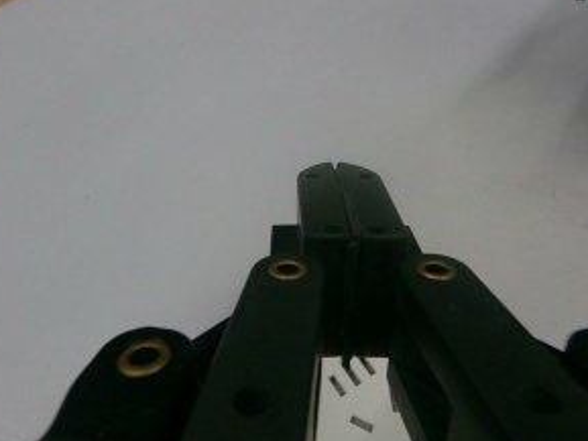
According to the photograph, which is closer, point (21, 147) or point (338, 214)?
point (338, 214)

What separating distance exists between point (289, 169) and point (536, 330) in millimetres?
143

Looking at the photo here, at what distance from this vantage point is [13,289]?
8.23 inches

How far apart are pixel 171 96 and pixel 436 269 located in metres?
0.251

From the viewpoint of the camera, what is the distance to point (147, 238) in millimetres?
222

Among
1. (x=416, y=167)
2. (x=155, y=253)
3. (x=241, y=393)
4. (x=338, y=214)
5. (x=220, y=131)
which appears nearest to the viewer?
(x=241, y=393)

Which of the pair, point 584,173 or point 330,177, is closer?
point 330,177

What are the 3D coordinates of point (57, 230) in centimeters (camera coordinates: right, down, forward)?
(-12.1, 0.5, 22.8)

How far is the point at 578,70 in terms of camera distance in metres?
0.285

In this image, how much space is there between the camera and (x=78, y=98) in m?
0.292

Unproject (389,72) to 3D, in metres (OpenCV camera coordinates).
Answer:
(0.064, -0.099, 0.292)

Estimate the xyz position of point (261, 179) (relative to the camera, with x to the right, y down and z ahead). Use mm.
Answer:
(-18, -22, 242)

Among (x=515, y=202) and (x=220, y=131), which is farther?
(x=220, y=131)

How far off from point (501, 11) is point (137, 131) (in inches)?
11.02

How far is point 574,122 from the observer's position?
257 mm

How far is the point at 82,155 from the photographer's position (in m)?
0.260

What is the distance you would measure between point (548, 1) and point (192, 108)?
0.930 feet

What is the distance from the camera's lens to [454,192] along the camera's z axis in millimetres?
231

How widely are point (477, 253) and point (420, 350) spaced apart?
0.153 m

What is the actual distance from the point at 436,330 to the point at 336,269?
25mm

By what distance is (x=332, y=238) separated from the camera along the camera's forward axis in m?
0.082

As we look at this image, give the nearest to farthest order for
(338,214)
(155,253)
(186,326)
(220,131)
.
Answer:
(338,214), (186,326), (155,253), (220,131)

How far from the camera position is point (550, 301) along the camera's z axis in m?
0.194
